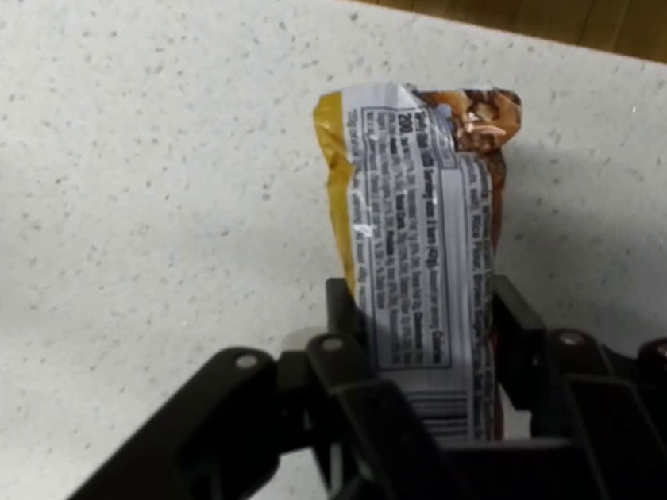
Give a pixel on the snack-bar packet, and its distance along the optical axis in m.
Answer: <419, 233>, 0.140 m
